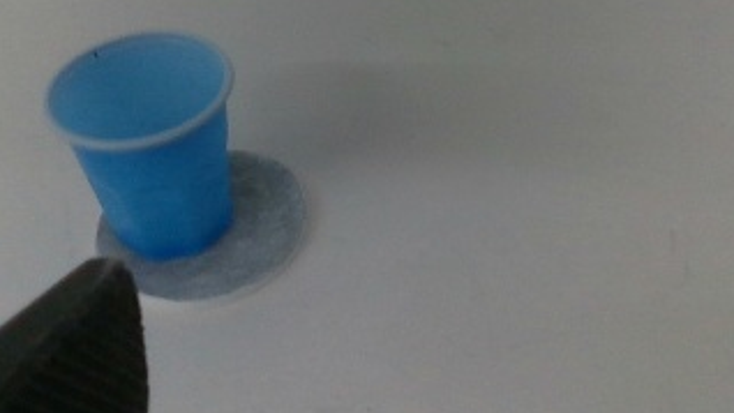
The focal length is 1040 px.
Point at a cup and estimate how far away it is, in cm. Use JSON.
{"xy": [139, 93], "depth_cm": 42.0}
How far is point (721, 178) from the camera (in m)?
0.470
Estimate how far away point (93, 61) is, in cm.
41.9
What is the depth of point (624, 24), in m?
0.572
